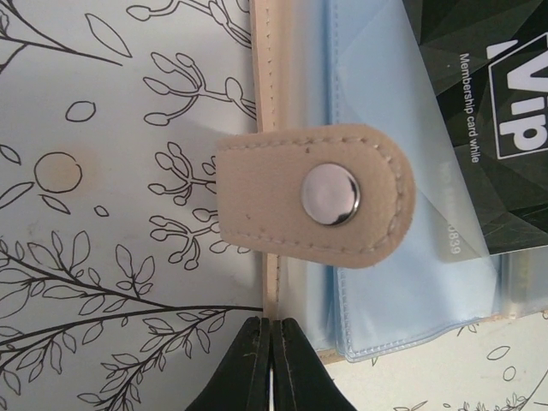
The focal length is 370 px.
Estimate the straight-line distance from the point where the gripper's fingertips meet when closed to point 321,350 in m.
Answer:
0.018

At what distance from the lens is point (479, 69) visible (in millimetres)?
97

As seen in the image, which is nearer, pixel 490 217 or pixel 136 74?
pixel 136 74

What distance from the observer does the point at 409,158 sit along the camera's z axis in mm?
99

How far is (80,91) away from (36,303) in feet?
0.152

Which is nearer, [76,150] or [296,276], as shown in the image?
[76,150]

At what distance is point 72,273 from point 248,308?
4.3cm

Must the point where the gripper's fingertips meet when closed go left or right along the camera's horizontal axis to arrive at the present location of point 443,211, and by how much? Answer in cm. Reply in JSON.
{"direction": "right", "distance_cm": 4.8}

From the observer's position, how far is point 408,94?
3.82 inches

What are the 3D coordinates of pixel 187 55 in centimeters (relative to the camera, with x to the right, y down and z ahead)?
(-2.0, -3.5, 8.5)

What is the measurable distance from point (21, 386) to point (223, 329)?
1.79 inches

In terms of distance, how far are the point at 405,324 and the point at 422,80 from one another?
6.7 centimetres

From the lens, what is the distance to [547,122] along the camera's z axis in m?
0.099

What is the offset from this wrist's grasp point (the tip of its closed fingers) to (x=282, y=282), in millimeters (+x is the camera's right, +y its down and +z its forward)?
(3, -14, 2)

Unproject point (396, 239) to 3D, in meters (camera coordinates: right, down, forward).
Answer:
(0.017, 0.005, 0.051)

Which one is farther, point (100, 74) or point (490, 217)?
point (490, 217)

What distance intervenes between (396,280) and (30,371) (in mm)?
90

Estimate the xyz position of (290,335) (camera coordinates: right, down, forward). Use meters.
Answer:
(0.004, 0.028, 0.080)

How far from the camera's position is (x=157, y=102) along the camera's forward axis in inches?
3.28

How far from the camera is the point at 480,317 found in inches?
4.65

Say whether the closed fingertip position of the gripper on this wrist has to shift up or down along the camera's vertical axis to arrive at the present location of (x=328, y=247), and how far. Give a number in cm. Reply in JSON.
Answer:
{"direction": "up", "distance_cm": 2.8}

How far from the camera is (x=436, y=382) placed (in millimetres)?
124

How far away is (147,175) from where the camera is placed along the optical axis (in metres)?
0.084

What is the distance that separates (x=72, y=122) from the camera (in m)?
0.077

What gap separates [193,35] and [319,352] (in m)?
0.089
